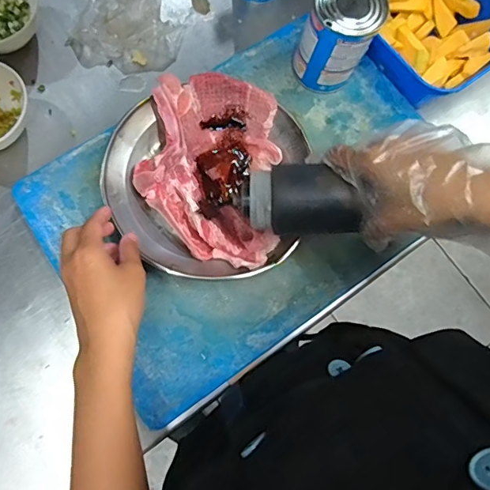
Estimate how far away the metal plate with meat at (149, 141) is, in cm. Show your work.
Opposite edges: (103, 155), (308, 155)
Physical span ≈ 21.9 cm
Span in pixels = 308 - 103 = 205 px
Focal length ≈ 460 px
Distance from the camera = focal length * physical span / span in pixels = 460 * 21.9 / 205 = 49.1 cm
